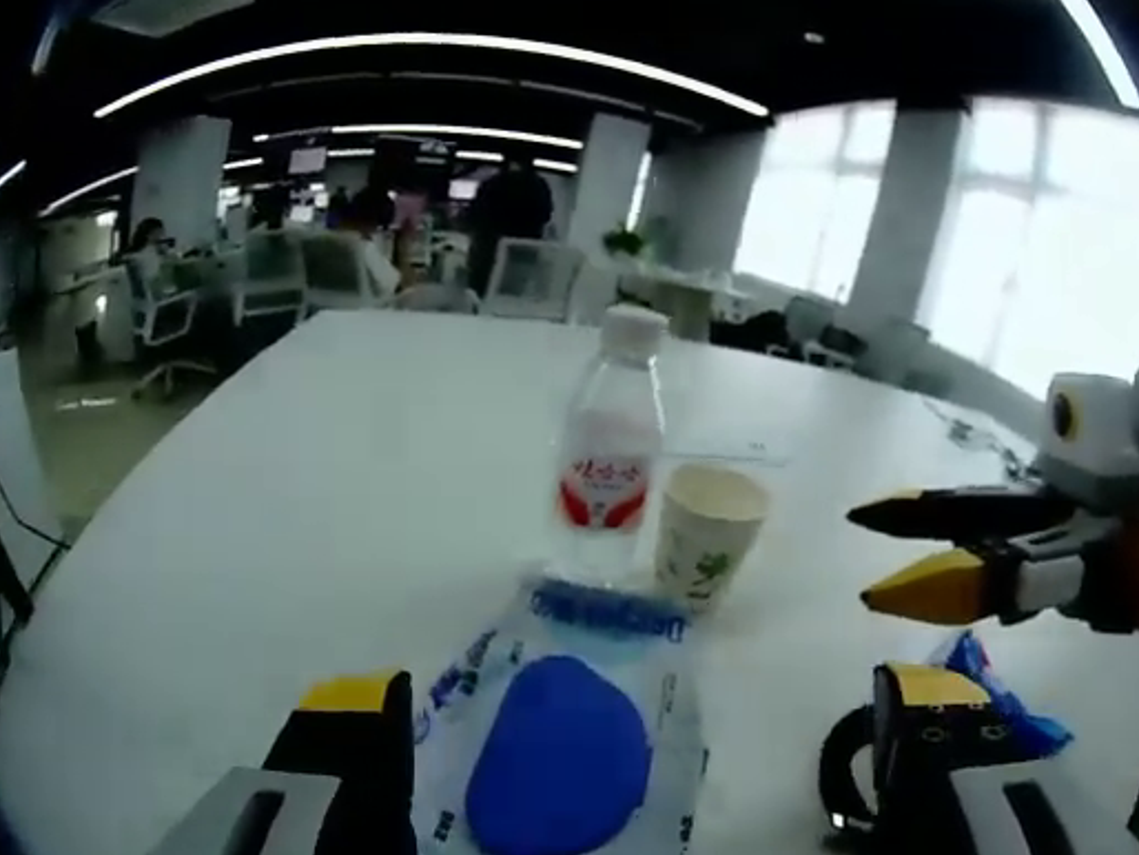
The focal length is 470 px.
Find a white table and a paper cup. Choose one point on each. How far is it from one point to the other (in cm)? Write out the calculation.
White table: pixel (273, 483), depth ~ 30.7 cm
Paper cup: pixel (712, 534), depth ~ 26.5 cm
Difference across the image ~ 34.2 cm
Depth difference = 30.7 - 26.5 = 4.2 cm
Total distance = sqrt(difference across the image**2 + depth difference**2) = sqrt(34.2**2 + 4.2**2) = 34.5 cm
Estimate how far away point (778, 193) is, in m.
3.581
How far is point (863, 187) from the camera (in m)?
2.688
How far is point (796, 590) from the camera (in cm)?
34.1
